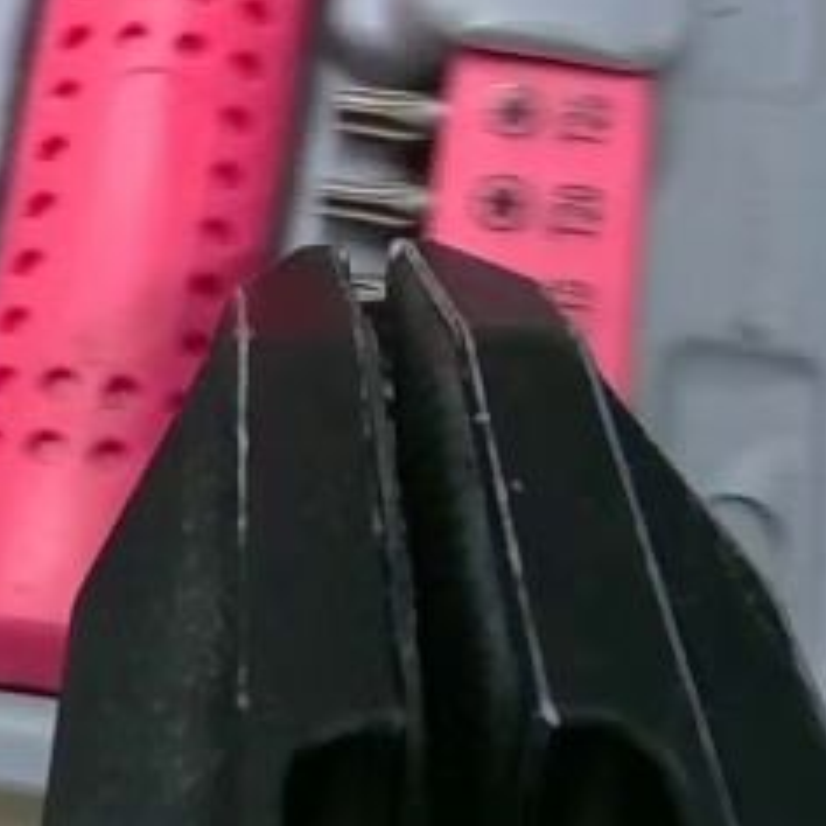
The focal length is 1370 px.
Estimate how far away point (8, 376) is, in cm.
10.3
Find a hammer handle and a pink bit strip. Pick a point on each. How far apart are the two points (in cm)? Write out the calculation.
Hammer handle: at (155, 89), depth ≈ 10.8 cm
Pink bit strip: at (547, 183), depth ≈ 10.9 cm
Gap across the image ≈ 3.2 cm
Depth gap = 10.9 - 10.8 = 0.1 cm
Distance = sqrt(gap across the image^2 + depth gap^2) = sqrt(3.2^2 + 0.1^2) = 3.2 cm
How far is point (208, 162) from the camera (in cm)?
10.7
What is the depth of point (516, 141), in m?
0.110
